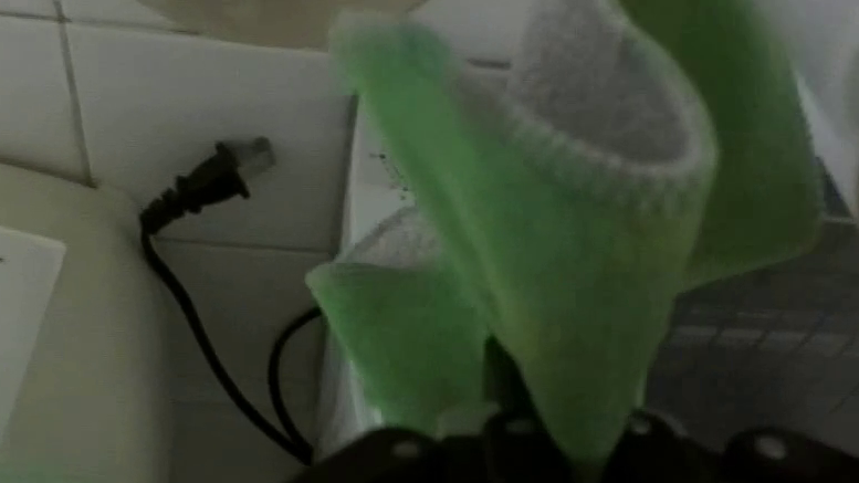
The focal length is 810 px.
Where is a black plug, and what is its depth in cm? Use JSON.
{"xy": [241, 161], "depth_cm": 34.1}
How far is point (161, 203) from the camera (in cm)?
33.5
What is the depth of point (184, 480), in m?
0.524
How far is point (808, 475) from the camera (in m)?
0.112
